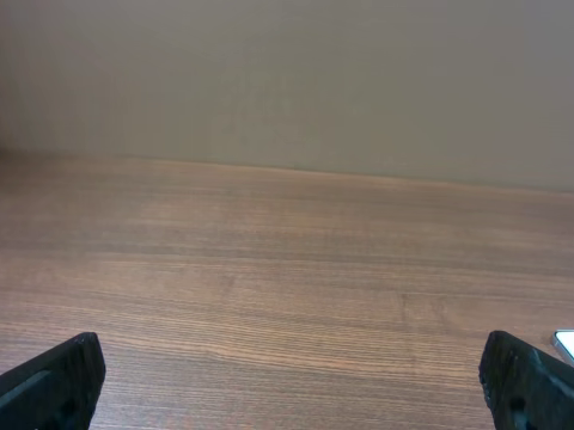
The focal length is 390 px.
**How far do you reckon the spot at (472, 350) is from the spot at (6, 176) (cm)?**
I get 66 cm.

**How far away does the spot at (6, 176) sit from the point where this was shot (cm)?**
Maybe 58 cm.

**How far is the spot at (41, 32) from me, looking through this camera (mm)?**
The spot at (41, 32) sits about 578 mm away.

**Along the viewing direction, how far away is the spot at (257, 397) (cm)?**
About 28 cm.

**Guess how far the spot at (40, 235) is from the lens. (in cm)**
Roughly 45 cm from the viewpoint.

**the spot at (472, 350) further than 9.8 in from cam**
Yep

